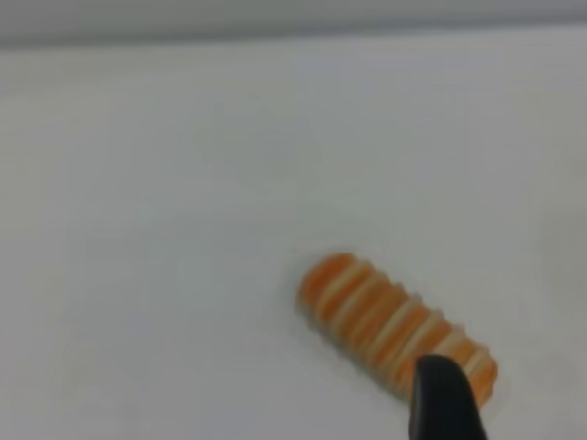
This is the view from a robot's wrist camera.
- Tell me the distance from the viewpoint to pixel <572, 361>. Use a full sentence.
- In this image, the depth of pixel <572, 361> is roughly 45.5 cm.
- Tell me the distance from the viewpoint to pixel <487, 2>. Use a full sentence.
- In this image, the depth of pixel <487, 2> is roughly 66.3 cm.
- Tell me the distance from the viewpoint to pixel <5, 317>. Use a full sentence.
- In this image, the depth of pixel <5, 317> is roughly 46.2 cm.
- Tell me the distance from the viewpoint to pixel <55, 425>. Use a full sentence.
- In this image, the depth of pixel <55, 425> is roughly 41.7 cm.
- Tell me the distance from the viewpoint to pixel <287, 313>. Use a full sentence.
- In this image, the depth of pixel <287, 313> is roughly 47.0 cm.
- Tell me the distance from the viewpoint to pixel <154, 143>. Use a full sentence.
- In this image, the depth of pixel <154, 143> is roughly 56.9 cm.
